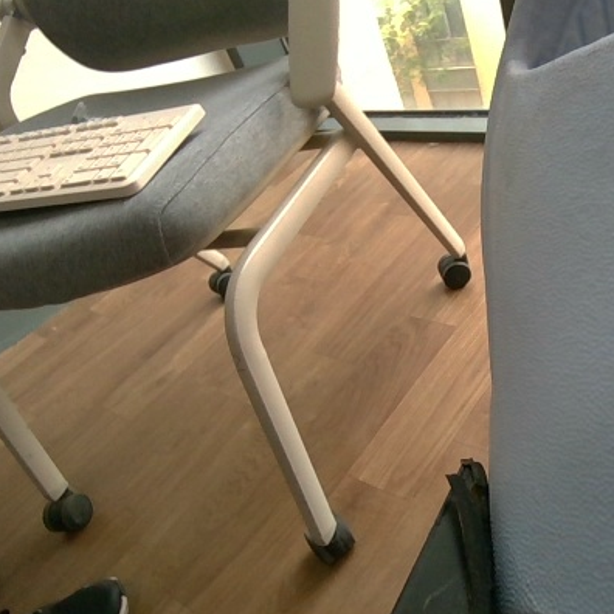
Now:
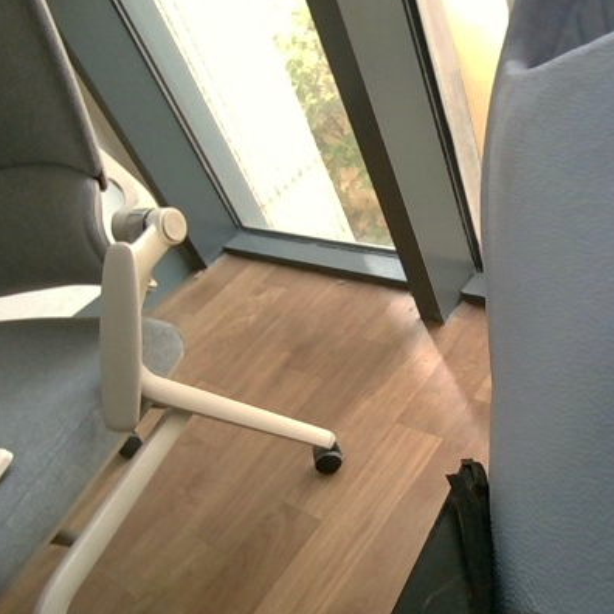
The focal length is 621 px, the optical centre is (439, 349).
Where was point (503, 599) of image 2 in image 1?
on the gripper
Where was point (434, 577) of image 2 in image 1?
on the gripper
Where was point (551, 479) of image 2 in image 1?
on the gripper
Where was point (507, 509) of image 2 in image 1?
on the gripper
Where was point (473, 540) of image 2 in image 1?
on the gripper
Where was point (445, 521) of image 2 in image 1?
on the gripper
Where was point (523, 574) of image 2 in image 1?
on the gripper
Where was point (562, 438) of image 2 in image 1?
on the gripper
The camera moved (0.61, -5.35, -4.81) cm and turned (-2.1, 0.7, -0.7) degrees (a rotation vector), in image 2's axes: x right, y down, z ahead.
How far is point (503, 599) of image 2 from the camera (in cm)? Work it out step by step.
Same point in image 1: it moves with the camera, so can't triangulate
Estimated depth ≈ 7.0 cm
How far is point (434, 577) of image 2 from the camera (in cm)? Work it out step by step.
Same point in image 1: it moves with the camera, so can't triangulate
Estimated depth ≈ 6.6 cm
